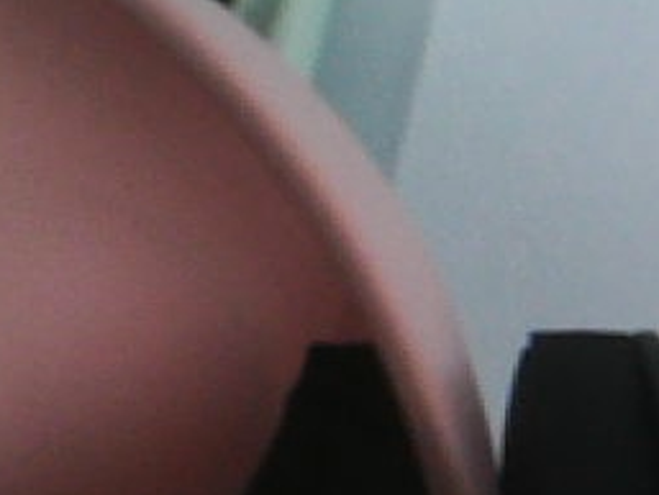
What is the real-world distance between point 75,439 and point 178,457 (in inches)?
0.53

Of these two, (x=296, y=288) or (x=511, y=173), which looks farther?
(x=511, y=173)

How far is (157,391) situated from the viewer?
15.3 centimetres

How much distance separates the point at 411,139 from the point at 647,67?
2.70 inches

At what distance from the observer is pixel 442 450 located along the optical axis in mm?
93

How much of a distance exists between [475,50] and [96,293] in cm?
21.9

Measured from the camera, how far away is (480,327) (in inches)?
12.92

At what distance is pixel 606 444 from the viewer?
9.7 centimetres

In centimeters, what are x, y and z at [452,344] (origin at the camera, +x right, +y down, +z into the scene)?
(1.0, 0.8, 10.4)

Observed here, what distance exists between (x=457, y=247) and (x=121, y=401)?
0.626 feet

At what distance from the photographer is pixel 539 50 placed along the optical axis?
13.70 inches

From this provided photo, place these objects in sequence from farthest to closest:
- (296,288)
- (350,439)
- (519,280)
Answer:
(519,280) > (296,288) > (350,439)

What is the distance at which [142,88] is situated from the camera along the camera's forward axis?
5.31 inches

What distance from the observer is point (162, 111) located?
136 millimetres

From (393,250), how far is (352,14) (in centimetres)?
26.6

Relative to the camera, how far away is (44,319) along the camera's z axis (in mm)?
156

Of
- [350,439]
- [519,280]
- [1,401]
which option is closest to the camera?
[350,439]

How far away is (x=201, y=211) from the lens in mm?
141

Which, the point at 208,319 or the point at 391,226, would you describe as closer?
the point at 391,226

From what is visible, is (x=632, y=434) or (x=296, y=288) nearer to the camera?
(x=632, y=434)

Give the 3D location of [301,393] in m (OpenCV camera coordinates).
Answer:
(-0.002, 0.011, 0.103)

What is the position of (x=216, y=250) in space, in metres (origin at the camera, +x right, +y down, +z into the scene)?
(-0.012, 0.000, 0.143)

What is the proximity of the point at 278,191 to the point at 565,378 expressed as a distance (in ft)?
0.14
